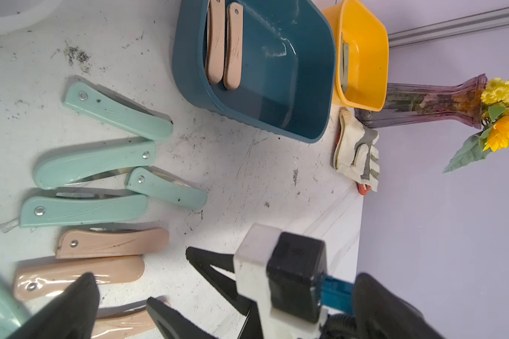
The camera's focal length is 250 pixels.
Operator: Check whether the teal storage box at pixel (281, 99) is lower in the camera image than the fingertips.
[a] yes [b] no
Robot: [b] no
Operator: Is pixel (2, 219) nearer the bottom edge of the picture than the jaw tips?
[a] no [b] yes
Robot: [a] no
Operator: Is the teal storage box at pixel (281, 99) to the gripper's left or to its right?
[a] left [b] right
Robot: [b] right
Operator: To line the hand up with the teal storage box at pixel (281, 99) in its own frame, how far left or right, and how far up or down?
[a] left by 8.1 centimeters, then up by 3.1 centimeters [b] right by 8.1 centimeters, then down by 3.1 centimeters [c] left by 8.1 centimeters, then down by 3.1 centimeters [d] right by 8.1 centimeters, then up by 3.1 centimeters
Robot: [b] right by 8.1 centimeters, then down by 3.1 centimeters
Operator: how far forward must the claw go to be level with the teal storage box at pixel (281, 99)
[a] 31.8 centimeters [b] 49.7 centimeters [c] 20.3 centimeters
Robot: [a] 31.8 centimeters
